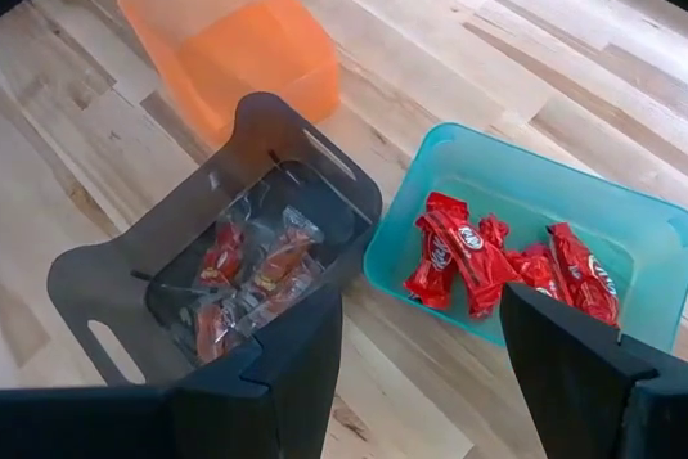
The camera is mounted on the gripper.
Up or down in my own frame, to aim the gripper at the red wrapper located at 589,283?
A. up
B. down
B
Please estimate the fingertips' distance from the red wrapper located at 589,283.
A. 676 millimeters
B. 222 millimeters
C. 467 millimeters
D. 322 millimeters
B
